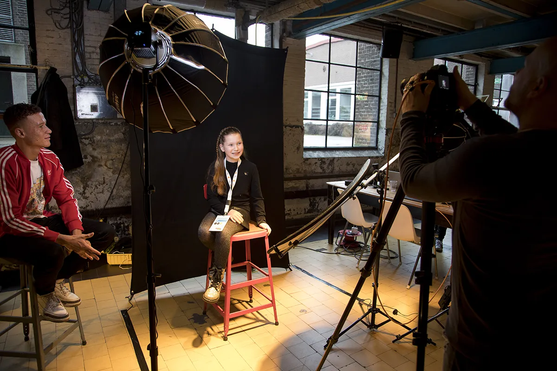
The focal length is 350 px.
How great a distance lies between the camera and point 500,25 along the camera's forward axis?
15.6 feet

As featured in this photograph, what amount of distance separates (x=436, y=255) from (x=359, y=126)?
2.67 metres

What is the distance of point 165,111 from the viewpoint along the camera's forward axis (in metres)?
1.71

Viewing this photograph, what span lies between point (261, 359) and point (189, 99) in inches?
64.0

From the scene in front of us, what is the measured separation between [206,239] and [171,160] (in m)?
0.81

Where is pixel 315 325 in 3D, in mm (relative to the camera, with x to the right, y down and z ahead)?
(276, 1046, 2641)

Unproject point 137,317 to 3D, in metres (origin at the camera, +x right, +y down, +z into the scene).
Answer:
(-1.08, 1.01, 2.70)

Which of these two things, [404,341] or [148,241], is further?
[404,341]

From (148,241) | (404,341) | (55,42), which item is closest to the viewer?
(148,241)

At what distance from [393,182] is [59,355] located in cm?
327

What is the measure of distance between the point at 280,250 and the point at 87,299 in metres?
1.89

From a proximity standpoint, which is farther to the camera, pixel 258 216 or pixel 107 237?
pixel 258 216

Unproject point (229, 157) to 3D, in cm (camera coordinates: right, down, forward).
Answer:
(-40, -22, 288)

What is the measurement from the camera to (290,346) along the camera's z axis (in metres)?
2.36

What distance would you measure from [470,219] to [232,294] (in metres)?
2.59

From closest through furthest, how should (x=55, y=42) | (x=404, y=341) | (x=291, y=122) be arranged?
(x=404, y=341) → (x=55, y=42) → (x=291, y=122)

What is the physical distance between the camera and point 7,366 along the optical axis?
6.94ft

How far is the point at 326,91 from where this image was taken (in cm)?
546

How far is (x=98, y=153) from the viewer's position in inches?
149

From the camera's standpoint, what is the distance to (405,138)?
0.99 metres

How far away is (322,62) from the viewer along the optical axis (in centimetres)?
539

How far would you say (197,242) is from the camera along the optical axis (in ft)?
10.7

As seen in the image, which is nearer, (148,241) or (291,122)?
(148,241)
